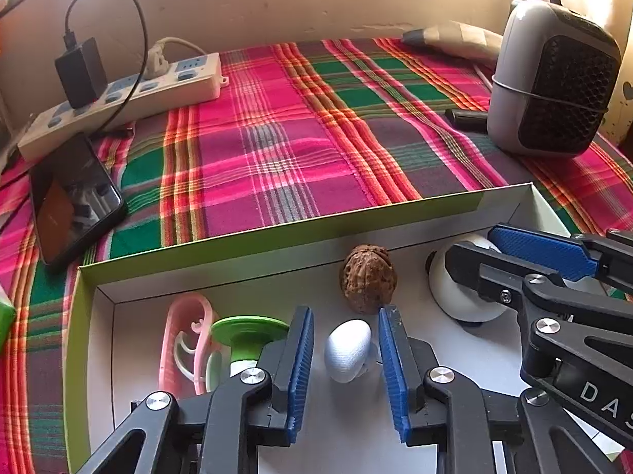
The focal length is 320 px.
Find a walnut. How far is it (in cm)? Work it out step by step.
Location: (366, 274)
Edge pixels: (368, 244), (368, 313)
Size in the image = 313 - 244 = 69 px
True size ≈ 2.8 cm
Distance from the camera = focal length * true size / size in the image = 320 * 2.8 / 69 = 13.0 cm
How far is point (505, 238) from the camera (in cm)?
14.4
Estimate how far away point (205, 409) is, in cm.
6.9
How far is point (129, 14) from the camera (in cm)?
26.8
